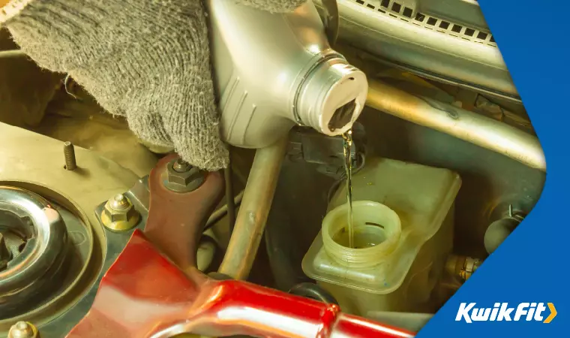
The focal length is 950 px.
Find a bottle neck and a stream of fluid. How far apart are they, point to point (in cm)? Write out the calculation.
Bottle neck: at (331, 97), depth ≈ 51.7 cm
Stream of fluid: at (349, 184), depth ≈ 63.2 cm
Gap across the image ≈ 5.2 cm
Depth gap = 63.2 - 51.7 = 11.5 cm
Distance = √(gap across the image² + depth gap²) = √(5.2² + 11.5²) = 12.6 cm
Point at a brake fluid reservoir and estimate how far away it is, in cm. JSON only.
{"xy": [386, 238], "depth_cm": 63.4}
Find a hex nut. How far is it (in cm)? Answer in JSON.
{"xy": [184, 179], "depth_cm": 63.7}
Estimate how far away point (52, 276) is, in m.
0.63
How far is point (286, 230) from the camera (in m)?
0.73
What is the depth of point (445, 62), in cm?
59.6
